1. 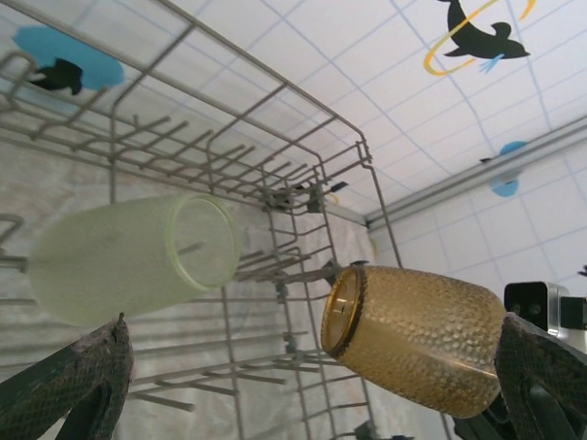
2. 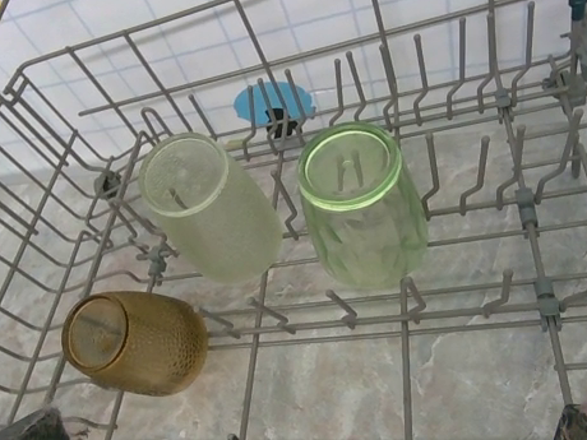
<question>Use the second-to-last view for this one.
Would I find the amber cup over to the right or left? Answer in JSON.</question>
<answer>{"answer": "right"}</answer>
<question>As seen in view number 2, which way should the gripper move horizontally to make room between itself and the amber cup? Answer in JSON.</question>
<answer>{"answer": "right"}</answer>
